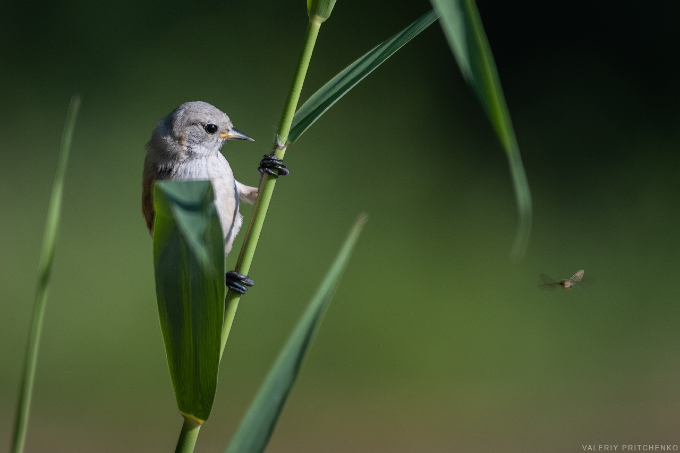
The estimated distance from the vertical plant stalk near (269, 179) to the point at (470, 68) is 2.8 in.
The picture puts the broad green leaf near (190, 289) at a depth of 8.8 in.
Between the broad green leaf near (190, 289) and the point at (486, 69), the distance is 3.7 in.
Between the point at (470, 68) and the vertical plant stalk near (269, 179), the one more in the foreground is the point at (470, 68).
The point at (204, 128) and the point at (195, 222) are 6.1 in apart.
